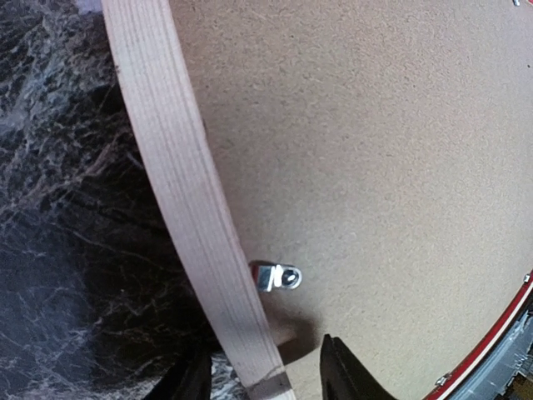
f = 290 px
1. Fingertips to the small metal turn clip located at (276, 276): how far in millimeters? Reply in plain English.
About 29 millimeters from the small metal turn clip located at (276, 276).
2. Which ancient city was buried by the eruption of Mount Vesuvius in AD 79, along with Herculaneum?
Pompeii
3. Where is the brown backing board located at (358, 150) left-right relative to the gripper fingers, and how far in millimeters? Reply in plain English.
Just about 31 millimeters right.
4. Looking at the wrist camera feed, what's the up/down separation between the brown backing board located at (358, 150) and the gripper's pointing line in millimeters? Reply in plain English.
That's 65 millimeters up, gripper frame.
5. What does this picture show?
A close-up of a brown board edged by a pale wooden strip with a small metal clip beside it, on a dark marbled surface, with dark gripper fingers at the bottom.
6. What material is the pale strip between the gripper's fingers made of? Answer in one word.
Wood
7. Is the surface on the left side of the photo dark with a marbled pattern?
Yes, it is.
